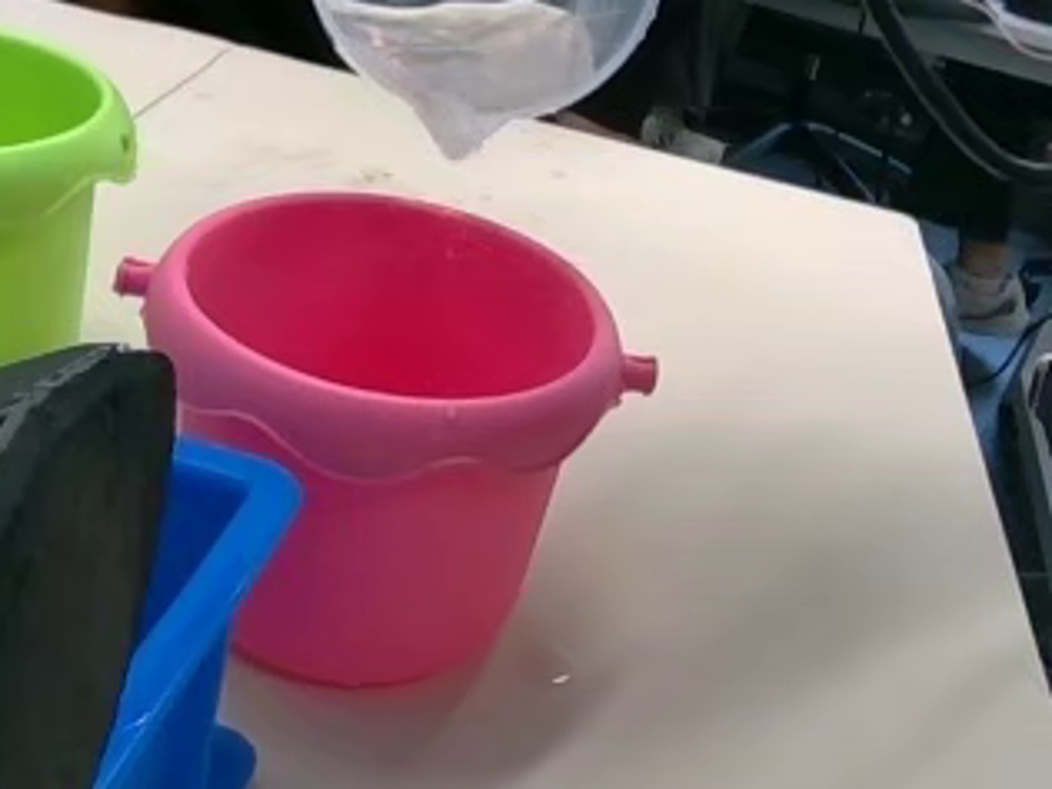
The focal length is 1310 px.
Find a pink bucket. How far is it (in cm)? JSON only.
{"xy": [397, 351], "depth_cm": 34.3}
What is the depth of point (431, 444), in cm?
25.2
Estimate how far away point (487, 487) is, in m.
0.27
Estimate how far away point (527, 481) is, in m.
0.28
